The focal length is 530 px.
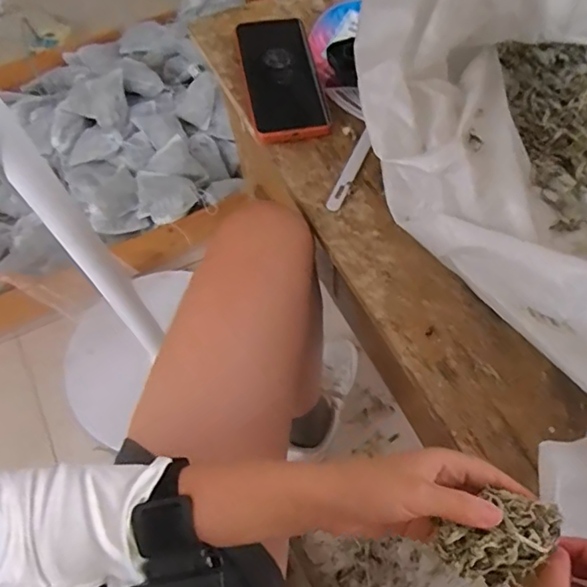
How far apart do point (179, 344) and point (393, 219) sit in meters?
0.226

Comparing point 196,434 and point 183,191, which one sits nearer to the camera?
point 196,434

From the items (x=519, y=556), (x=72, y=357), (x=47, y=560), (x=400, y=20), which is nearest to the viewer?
(x=519, y=556)

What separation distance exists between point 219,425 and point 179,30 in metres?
1.056

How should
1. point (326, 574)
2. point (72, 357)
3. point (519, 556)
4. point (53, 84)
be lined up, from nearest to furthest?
point (519, 556), point (326, 574), point (72, 357), point (53, 84)

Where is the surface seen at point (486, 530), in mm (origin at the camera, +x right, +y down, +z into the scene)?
(113, 138, 289)

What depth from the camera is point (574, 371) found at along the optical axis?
0.391m

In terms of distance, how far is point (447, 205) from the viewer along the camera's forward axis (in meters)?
0.449

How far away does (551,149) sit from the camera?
1.679ft

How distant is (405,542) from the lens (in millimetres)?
780

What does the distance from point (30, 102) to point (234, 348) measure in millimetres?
1064

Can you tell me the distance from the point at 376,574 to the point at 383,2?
2.417ft

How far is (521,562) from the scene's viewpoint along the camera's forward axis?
288 mm

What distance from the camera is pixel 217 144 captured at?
1.159 meters

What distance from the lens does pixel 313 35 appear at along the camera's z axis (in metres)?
0.640

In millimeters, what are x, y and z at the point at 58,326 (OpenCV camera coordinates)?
(-440, 68, 1054)

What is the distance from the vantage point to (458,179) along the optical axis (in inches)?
17.46

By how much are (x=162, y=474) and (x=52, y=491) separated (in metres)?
0.065

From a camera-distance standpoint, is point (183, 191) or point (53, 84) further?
point (53, 84)

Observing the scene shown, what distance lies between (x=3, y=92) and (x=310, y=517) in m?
1.330

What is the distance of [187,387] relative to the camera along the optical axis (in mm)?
481

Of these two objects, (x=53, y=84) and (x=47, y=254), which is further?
(x=53, y=84)

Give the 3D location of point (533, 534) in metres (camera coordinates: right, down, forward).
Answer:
(0.138, 0.139, 0.283)
